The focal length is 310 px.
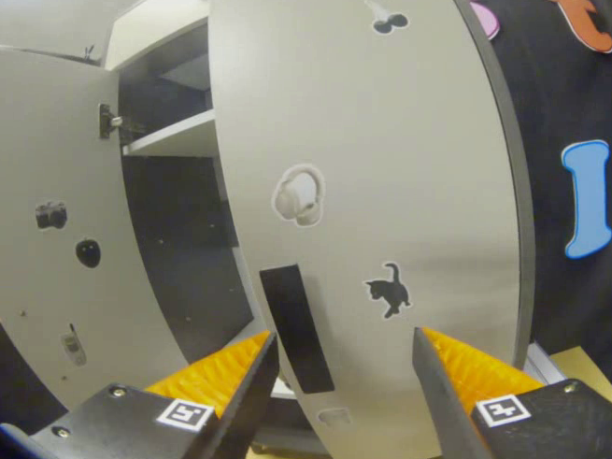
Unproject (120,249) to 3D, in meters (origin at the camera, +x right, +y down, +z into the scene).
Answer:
(-0.266, 0.036, 0.375)

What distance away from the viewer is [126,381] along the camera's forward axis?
30.7 centimetres

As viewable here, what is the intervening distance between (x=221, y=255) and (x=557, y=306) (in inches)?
32.38

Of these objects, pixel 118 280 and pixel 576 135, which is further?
pixel 576 135

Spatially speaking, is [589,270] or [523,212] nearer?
[523,212]

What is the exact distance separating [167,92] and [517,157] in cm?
60.1

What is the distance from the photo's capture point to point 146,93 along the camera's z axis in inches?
17.34

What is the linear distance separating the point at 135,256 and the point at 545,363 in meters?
0.712

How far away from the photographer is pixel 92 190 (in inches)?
13.04

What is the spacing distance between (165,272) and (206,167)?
0.959 ft

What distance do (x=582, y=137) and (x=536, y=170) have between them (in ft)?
0.496

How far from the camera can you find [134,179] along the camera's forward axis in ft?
1.388

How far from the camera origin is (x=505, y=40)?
1.343 ft

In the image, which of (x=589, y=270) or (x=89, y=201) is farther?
(x=589, y=270)

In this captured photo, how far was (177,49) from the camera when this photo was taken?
359 mm

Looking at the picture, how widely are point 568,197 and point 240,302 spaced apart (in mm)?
787

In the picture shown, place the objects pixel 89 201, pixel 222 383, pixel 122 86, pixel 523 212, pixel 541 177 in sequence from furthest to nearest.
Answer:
1. pixel 541 177
2. pixel 122 86
3. pixel 89 201
4. pixel 523 212
5. pixel 222 383

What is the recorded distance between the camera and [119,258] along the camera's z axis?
368 mm

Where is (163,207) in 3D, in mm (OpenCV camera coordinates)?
(-254, -39, 491)

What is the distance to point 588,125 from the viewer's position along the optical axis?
39.2cm

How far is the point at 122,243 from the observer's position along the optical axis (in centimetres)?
38.0

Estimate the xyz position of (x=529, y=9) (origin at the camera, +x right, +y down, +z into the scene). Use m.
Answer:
(0.489, -0.566, 0.358)

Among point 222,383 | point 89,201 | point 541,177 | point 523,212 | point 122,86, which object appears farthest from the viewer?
point 541,177
